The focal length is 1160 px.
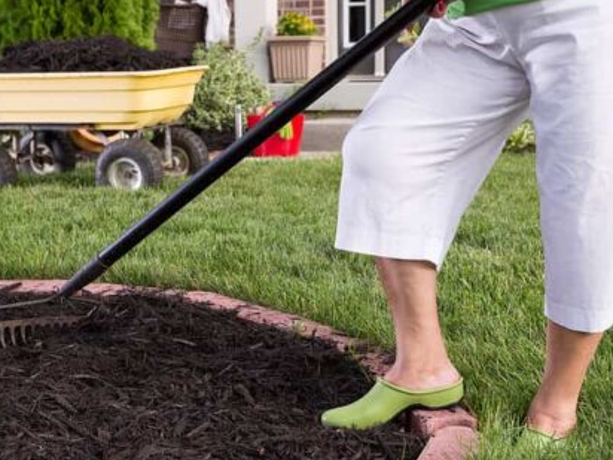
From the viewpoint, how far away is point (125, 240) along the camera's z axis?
242 centimetres

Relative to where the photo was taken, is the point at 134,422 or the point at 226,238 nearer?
the point at 134,422

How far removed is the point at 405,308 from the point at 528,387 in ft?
1.27

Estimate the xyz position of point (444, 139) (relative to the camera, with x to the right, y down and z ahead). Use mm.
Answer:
(239, -158, 2008)

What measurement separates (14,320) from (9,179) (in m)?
2.90

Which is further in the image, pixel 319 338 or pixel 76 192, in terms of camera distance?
pixel 76 192

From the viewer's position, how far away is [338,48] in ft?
34.8

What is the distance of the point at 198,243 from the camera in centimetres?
385

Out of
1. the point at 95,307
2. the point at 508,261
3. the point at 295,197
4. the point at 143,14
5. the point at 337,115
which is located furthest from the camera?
the point at 337,115

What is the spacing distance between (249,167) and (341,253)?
8.07 feet

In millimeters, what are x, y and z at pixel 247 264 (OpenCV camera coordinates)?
(-177, 103, 3502)

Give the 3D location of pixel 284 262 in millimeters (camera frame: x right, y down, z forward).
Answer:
(-65, 99, 3514)

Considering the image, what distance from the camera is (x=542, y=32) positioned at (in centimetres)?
187

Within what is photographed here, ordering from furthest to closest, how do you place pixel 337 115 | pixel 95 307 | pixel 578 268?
pixel 337 115, pixel 95 307, pixel 578 268

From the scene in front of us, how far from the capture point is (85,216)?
174 inches

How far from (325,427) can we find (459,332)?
2.32 feet

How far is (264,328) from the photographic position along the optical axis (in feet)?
9.05

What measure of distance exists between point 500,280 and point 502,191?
1.91 m

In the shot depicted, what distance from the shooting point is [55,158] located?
19.4 feet

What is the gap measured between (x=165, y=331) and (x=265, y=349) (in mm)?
285

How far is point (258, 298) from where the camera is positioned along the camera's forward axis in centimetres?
311

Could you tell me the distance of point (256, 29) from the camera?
9.28m

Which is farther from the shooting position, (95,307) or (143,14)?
(143,14)
